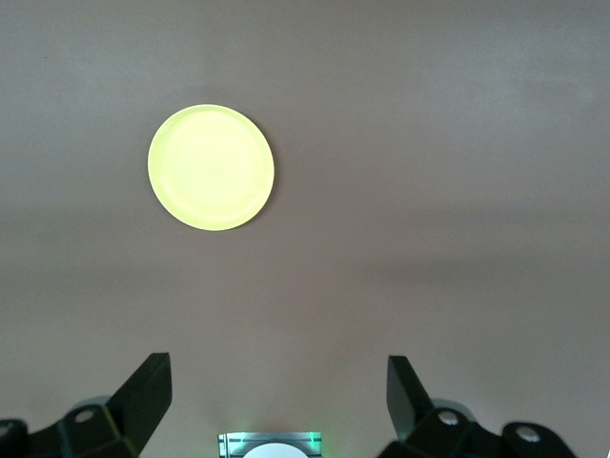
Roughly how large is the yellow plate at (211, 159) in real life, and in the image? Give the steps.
Real size ≈ 18.6 cm
Edges: (165, 121), (257, 213)
Size in pixels = sqrt((257 - 165)^2 + (213 - 121)^2) = 130 px
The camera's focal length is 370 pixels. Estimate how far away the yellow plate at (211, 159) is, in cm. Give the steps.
Depth = focal length * real size / size in pixels = 370 * 18.6 / 130 = 52.9 cm
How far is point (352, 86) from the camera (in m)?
0.54
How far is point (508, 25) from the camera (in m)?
0.52
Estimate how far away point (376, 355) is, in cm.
65.4
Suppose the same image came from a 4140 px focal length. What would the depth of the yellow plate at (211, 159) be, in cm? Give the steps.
Depth = focal length * real size / size in pixels = 4140 * 18.6 / 130 = 592.3 cm
